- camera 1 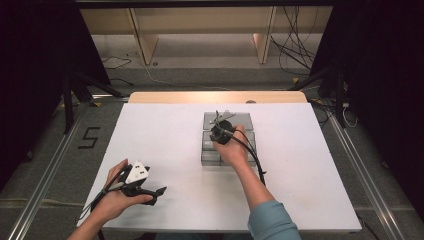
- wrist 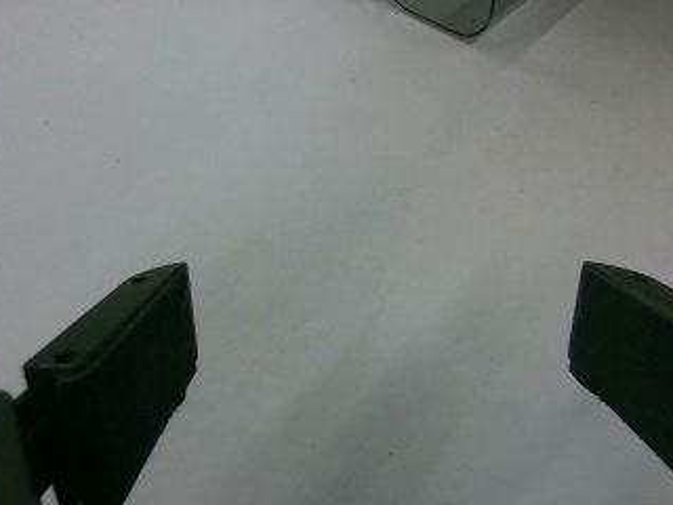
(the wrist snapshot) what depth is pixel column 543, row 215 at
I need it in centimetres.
Approx. 15.5 cm.
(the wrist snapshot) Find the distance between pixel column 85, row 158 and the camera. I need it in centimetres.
Approx. 19.9 cm.
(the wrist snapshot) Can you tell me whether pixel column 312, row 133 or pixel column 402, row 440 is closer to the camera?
Pixel column 402, row 440.
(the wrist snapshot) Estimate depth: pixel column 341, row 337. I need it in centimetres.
Approx. 14.1 cm.
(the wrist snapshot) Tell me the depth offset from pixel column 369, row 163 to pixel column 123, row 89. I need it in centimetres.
Approx. 4.4 cm.
